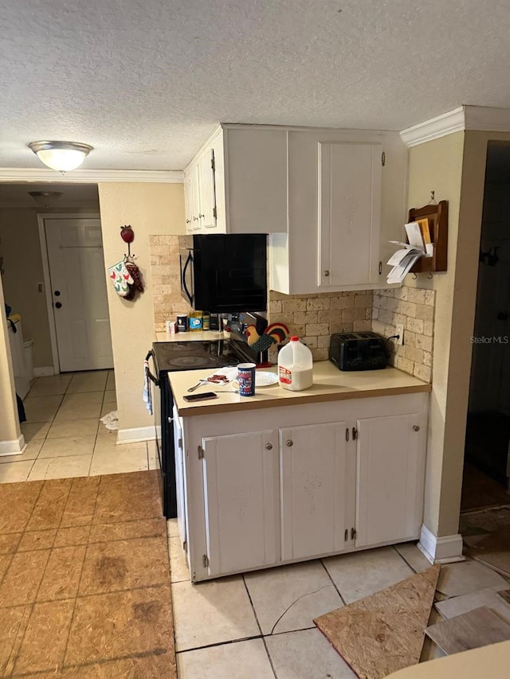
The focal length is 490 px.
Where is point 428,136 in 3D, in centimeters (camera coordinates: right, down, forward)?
(81, -95, 228)

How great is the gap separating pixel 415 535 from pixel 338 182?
1.86 m

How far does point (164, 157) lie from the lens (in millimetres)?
3004

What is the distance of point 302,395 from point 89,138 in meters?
1.64

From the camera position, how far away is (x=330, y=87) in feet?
5.55

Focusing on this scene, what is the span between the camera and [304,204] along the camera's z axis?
2.39m

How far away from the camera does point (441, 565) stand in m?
2.39

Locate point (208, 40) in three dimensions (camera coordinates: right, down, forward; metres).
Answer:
(-0.12, -0.79, 1.27)

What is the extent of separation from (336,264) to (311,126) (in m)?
0.67

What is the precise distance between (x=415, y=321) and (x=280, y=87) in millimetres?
1333

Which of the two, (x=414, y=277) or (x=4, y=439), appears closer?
(x=414, y=277)

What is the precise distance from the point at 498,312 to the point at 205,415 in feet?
8.63

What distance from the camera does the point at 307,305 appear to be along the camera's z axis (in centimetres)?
279

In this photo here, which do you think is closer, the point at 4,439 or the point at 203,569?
the point at 203,569

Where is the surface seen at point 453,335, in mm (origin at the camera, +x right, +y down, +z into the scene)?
(914, -18, 2242)

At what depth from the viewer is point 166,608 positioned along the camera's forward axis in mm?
2137

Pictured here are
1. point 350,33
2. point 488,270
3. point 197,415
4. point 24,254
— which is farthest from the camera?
point 24,254

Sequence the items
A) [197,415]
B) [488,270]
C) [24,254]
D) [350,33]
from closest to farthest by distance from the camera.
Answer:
[350,33]
[197,415]
[488,270]
[24,254]

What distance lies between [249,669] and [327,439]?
3.24 ft

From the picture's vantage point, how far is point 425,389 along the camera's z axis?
7.82ft

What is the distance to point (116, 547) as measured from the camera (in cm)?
259

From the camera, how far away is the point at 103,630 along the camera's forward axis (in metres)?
2.02
